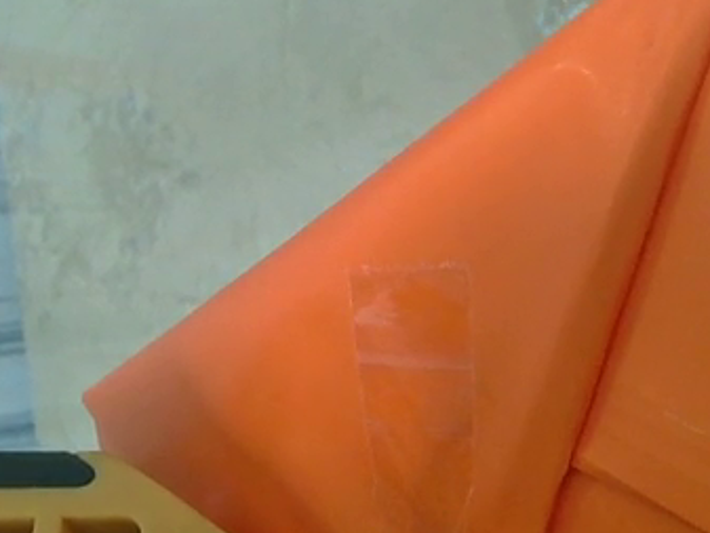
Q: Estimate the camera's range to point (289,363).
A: 108 mm.
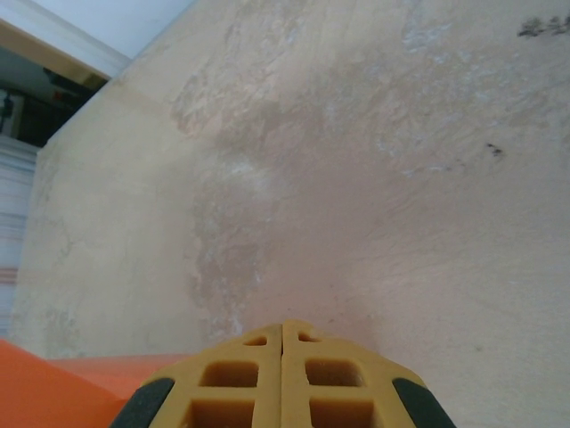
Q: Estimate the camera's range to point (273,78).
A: 319 mm.
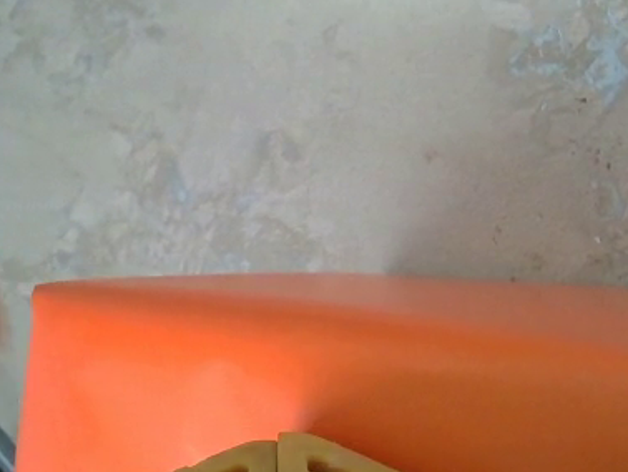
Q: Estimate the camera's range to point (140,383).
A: 120 mm.
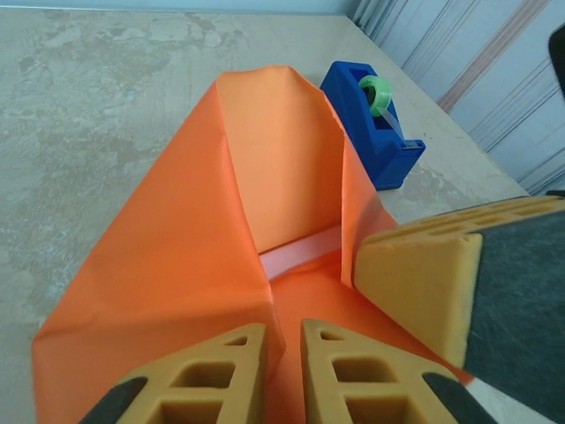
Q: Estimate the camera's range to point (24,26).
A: 360 mm.
